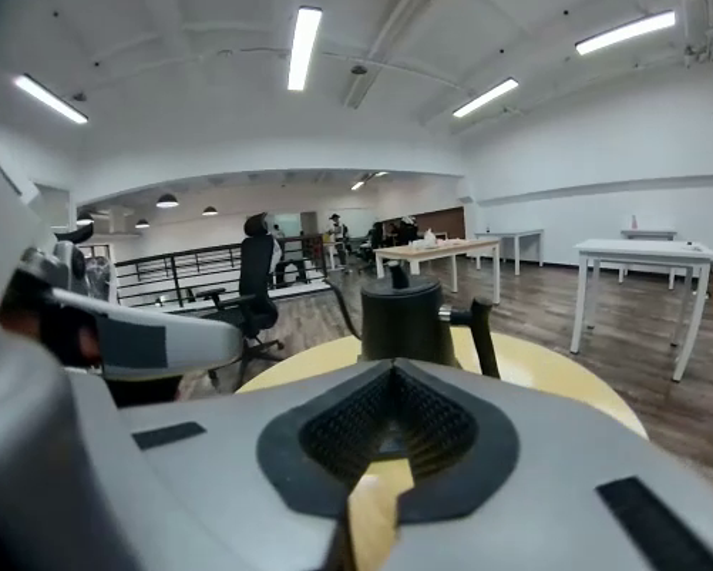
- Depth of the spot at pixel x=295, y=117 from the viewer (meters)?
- roughly 3.36 metres
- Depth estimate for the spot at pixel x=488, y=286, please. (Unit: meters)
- roughly 2.98 metres
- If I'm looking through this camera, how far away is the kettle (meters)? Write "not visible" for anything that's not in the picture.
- roughly 0.27 metres
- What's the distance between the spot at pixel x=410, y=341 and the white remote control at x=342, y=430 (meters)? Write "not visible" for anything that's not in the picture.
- not visible
